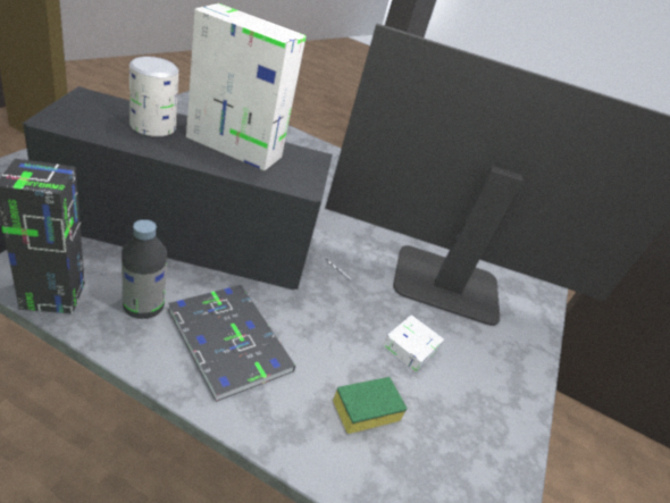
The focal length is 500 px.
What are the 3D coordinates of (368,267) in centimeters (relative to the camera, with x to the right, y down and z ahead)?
(6.8, 3.3, 102.9)

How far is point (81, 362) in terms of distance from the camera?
72.5 centimetres

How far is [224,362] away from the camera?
741 mm

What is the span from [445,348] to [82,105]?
768 millimetres

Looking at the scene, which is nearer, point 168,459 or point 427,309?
point 427,309

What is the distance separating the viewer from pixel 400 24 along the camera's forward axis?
253.5 centimetres

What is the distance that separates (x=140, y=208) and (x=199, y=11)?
0.328 m

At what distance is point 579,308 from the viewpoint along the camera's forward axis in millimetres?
1701

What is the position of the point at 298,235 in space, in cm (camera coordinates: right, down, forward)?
(-6.2, -2.7, 84.6)

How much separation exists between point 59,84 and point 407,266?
1.875 metres

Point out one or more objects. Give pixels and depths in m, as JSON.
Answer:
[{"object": "box", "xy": [242, 84], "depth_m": 0.770}, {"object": "can", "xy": [152, 97], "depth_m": 0.789}, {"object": "book", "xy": [229, 341], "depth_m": 0.775}]

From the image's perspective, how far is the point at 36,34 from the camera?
6.606 feet

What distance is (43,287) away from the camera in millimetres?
721

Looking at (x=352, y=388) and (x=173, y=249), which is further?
(x=173, y=249)

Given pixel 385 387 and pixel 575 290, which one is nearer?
pixel 385 387

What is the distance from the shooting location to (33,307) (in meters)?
0.742

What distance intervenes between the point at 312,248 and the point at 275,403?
385 millimetres

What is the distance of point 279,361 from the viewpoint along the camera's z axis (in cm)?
76.8
